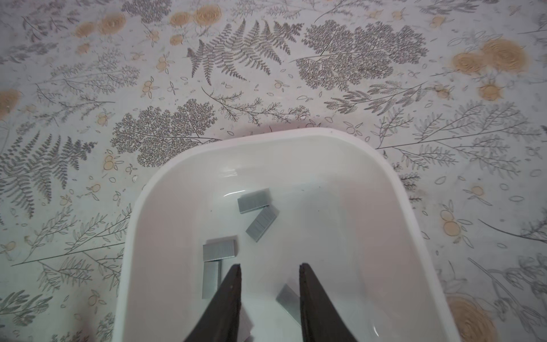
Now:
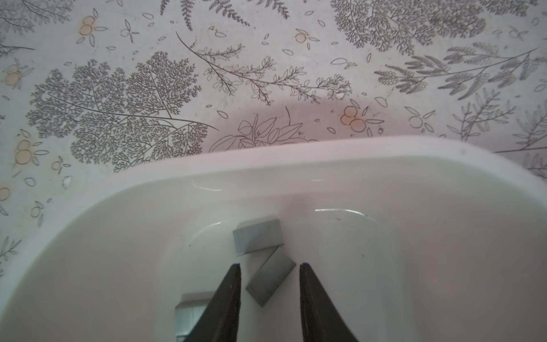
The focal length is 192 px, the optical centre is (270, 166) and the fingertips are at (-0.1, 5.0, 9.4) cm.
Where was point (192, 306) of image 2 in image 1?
[213, 243]
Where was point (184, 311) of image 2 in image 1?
[208, 246]
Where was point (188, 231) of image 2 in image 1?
[210, 200]
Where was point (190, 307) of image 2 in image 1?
[212, 244]
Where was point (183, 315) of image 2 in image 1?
[207, 249]
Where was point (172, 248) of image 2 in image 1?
[200, 211]
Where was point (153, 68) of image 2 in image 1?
[187, 109]
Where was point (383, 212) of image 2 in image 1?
[328, 183]
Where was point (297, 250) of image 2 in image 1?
[278, 209]
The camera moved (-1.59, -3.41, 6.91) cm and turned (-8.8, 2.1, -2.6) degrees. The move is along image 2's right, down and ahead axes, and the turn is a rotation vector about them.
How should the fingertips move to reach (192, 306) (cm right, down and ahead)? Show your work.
Same point in image 1: (213, 243)
Lens distortion: small
With the camera's turn undone = (213, 243) rotated by (8.8, -2.1, 2.6) degrees = (205, 209)
Parallax in y = 209 - 306 = -97 px
Pixels from centre = 209 - 166 = 43 px
Depth = (focal length * move down - pixels from centre * move ahead) / parallax = (192 * (-3.41) - 43 * 6.91) / (-97) = (-654.72 - 297.13) / (-97) = -951.85 / (-97) = 9.8 cm
Right of the camera: about -4.0 cm
Down from the camera: about 6.7 cm
Offset = (right, down, depth) - fingertips = (-4.0, 6.7, 9.8) - (-0.1, 5.0, 9.4) = (-3.9, 1.7, 0.4) cm
If I closed now, would that point be between the fingertips? maybe
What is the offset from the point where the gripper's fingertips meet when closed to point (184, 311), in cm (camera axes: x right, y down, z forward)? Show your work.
Same point in image 1: (208, 246)
Lens distortion: small
With the camera's turn undone = (208, 246) rotated by (8.8, -2.1, 2.6) degrees = (201, 211)
Parallax in y = 211 - 311 = -100 px
Pixels from centre = 211 - 166 = 45 px
Depth = (focal length * move down - pixels from centre * move ahead) / parallax = (192 * (-3.41) - 45 * 6.91) / (-100) = (-654.72 - 310.95) / (-100) = -965.67 / (-100) = 9.7 cm
Right of the camera: about -4.3 cm
Down from the camera: about 6.9 cm
Offset = (right, down, depth) - fingertips = (-4.3, 6.9, 9.7) - (-0.1, 5.0, 9.4) = (-4.2, 1.9, 0.3) cm
If I closed now, would that point be between the fingertips? maybe
